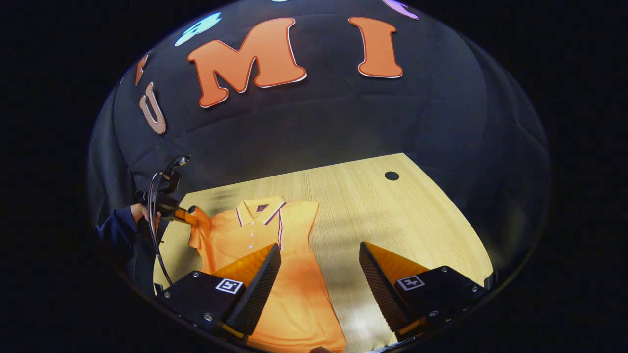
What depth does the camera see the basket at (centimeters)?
no basket visible
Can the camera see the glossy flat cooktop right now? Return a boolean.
false
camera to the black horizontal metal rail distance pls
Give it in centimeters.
no black horizontal metal rail visible
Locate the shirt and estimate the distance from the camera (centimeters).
(284, 274), 28.1 cm
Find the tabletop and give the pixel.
(392, 220)
